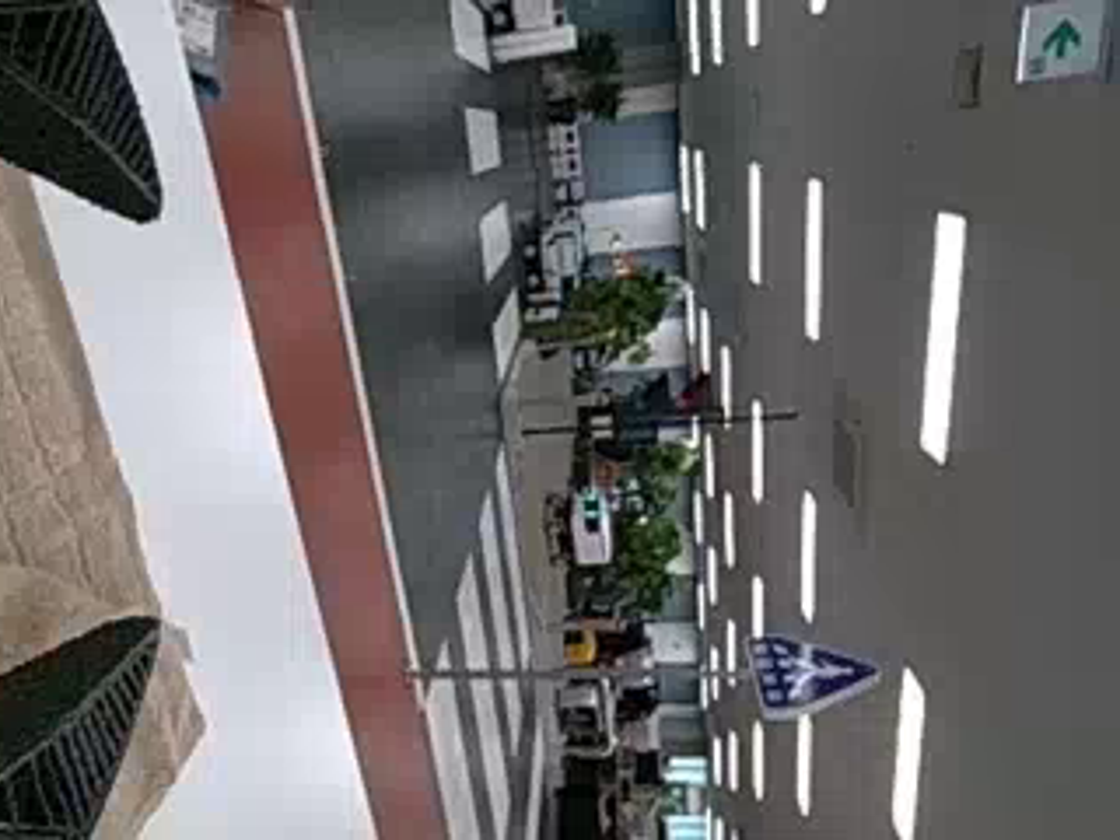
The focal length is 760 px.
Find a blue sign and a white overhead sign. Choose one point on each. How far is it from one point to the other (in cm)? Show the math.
Blue sign: pixel (813, 677), depth ~ 308.8 cm
White overhead sign: pixel (1051, 43), depth ~ 240.4 cm
Difference in the image plane ~ 230.9 cm
Depth difference = 308.8 - 240.4 = 68.4 cm
Distance = sqrt(difference in the image plane**2 + depth difference**2) = sqrt(230.9**2 + 68.4**2) = 240.8 cm
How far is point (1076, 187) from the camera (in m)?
2.65
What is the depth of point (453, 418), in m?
5.07
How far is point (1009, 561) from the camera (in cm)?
331.7
